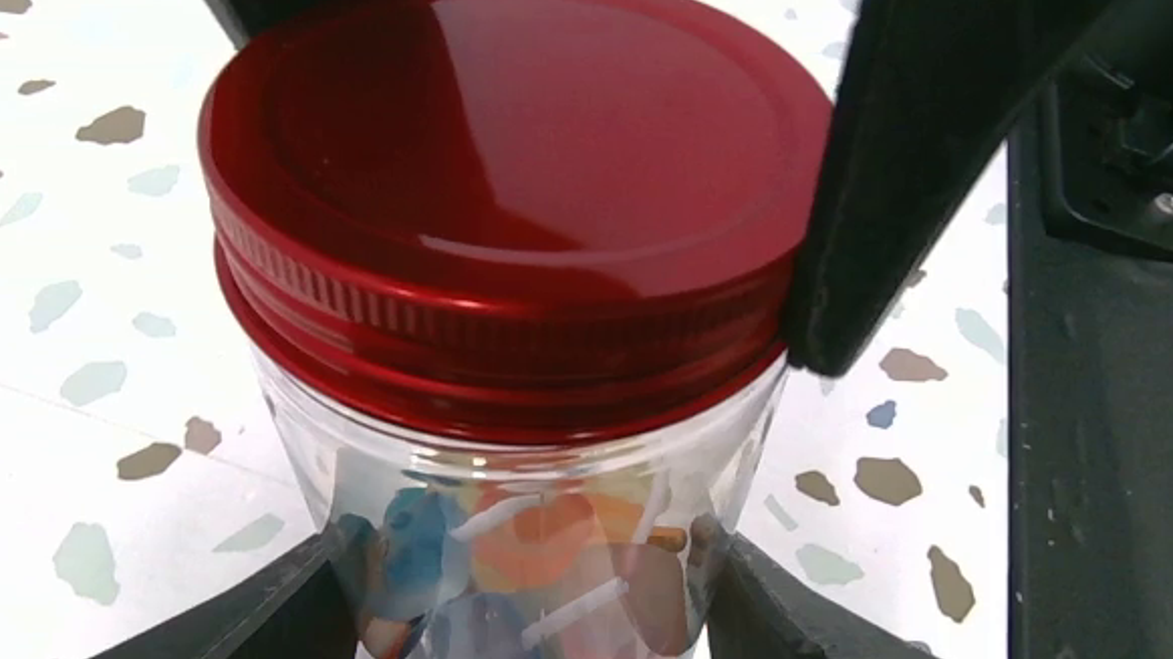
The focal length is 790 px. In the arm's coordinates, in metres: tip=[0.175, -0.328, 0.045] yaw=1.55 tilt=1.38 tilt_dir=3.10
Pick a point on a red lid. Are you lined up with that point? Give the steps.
Red lid: pixel (512, 194)
Spot straight below the gripper: (533, 543)
Offset right in the image ≈ -0.009 m
Offset up in the image ≈ -0.005 m, after correcting for the viewing angle (in raw pixels, the point is above the landing spot)
Image right, in the arm's axes = (cos(yaw), sin(yaw)) = (cos(1.55), sin(1.55)) = (0.021, 1.000)
Image up, in the arm's axes = (-sin(yaw), cos(yaw)) = (-1.000, 0.021)
Move = offset right · image right + offset up · image up = -0.009 · (0.021, 1.000) + (-0.005) · (-1.000, 0.021) = (0.005, -0.009) m
Target = tip + move = (0.175, -0.328) + (0.005, -0.009) = (0.180, -0.337) m
Distance to move = √(0.005² + (-0.009)²) = 0.010 m
Lined up (within 0.02 m)? 0.010 < 0.02, so yes
